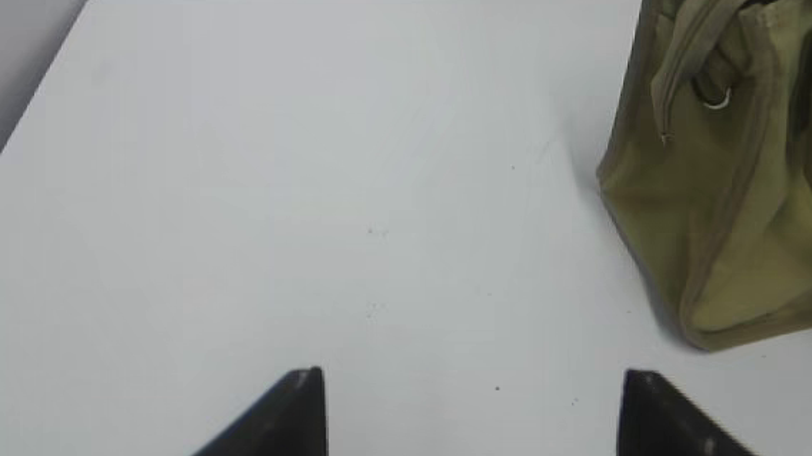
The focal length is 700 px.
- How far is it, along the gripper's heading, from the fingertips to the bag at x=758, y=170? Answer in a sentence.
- Measured along the approach axis, the fingertips are short of the bag at x=758, y=170 by 22.5 cm.
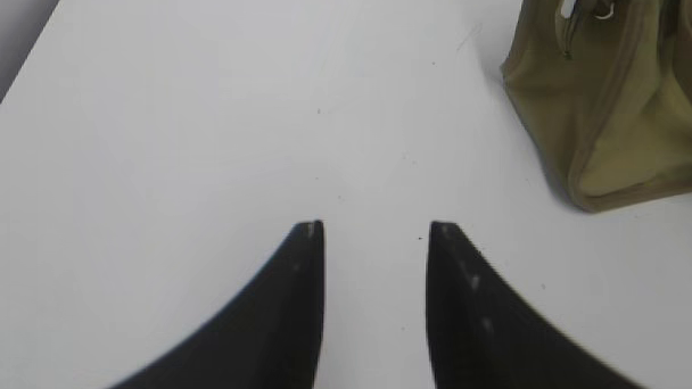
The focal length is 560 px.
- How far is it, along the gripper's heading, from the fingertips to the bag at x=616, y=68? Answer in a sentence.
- Measured along the approach axis, the fingertips are short of the bag at x=616, y=68 by 22.8 cm.
